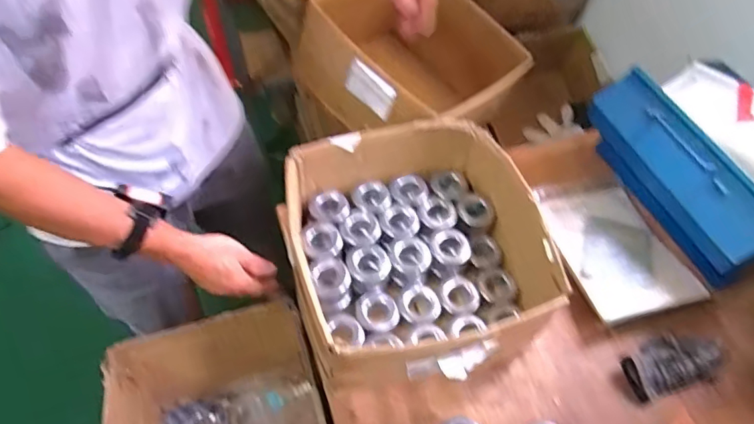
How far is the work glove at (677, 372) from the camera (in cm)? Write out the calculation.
Edges: (627, 381), (721, 345)
True size ≈ 14.7 cm
Apparent size = sqrt((721 - 627)^2 + (381 - 345)^2) = 101 px
Focal length ≈ 520 px
Distance = focal length * true size / apparent size = 520 * 14.7 / 101 = 75.7 cm
